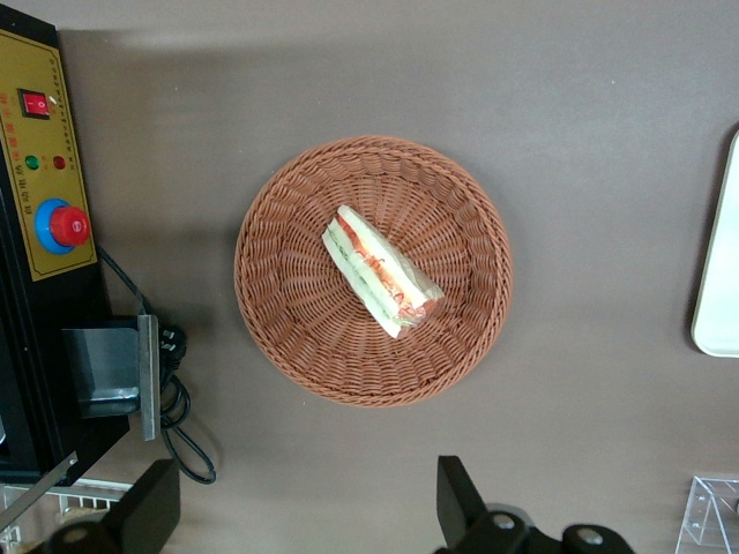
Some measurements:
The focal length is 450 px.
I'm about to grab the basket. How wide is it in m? 0.288 m
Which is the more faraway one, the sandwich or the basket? The basket
